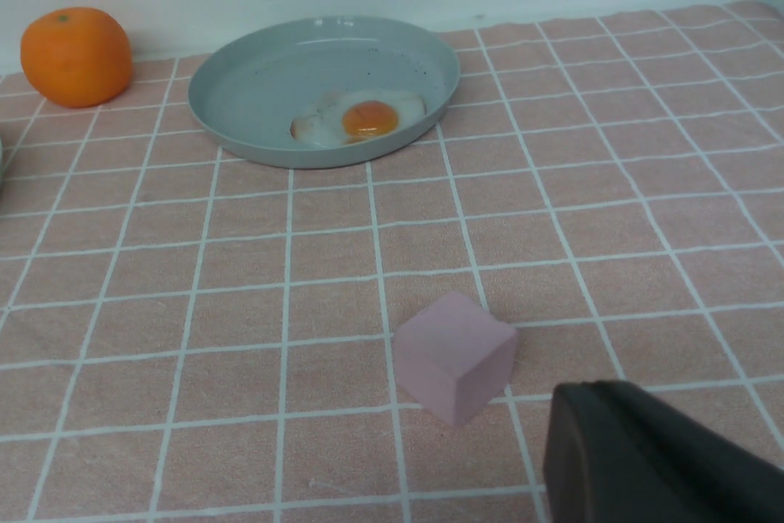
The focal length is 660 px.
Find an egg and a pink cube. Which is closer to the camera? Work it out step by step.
Egg: at (359, 118), depth ≈ 43.2 cm
Pink cube: at (454, 357), depth ≈ 24.6 cm
Depths: 24.6 < 43.2
Closer to the camera: pink cube
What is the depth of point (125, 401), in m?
0.293
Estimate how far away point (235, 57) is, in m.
0.507
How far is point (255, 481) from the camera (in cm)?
25.8
